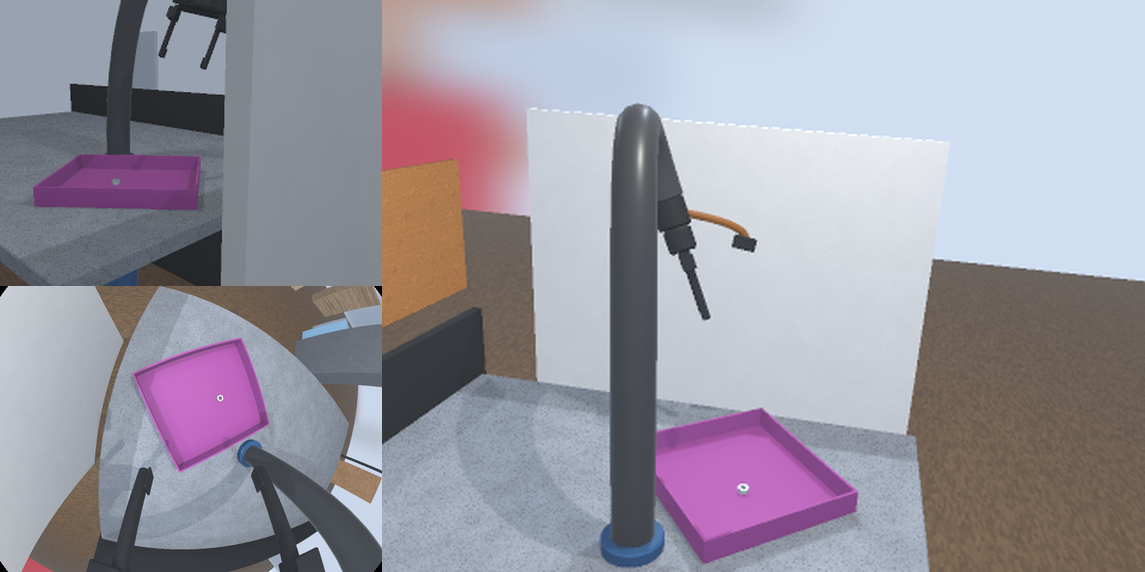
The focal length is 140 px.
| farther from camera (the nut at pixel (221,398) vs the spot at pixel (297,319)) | spot at pixel (297,319) |
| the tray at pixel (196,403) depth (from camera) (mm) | 370 |
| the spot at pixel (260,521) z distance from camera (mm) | 561 |
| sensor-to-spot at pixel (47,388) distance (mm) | 285 |
